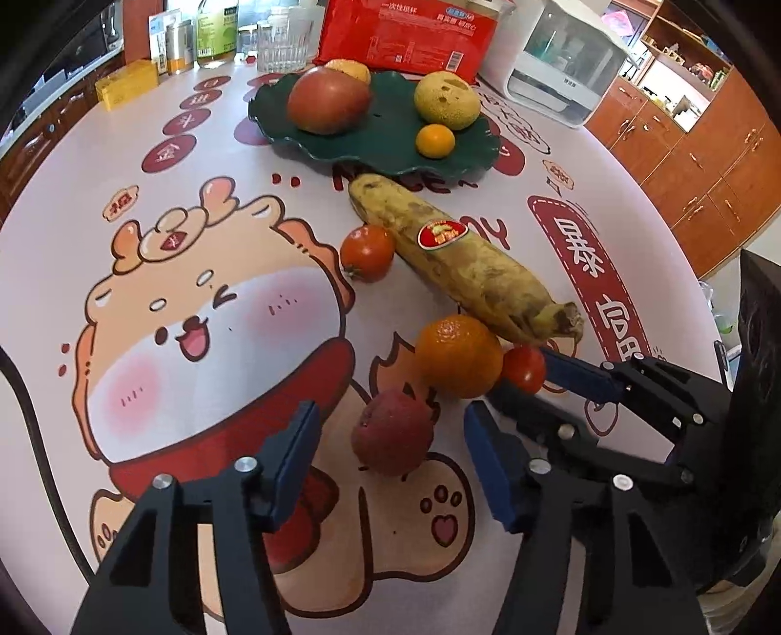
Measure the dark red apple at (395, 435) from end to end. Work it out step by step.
True size: about 2.9 cm
Opposite edges: (360, 416), (426, 452)
Size in the image = sqrt((426 - 360)^2 + (452 - 416)^2) = 75 px
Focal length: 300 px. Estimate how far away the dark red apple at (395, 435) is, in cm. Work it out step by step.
Distance from the camera = focal length * true size / size in the image = 300 * 2.9 / 75 = 11.6 cm
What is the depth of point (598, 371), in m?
0.128
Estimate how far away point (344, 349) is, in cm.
14.5
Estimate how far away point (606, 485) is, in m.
0.063
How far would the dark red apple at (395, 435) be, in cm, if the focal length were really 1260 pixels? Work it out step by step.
Distance from the camera = focal length * true size / size in the image = 1260 * 2.9 / 75 = 48.7 cm
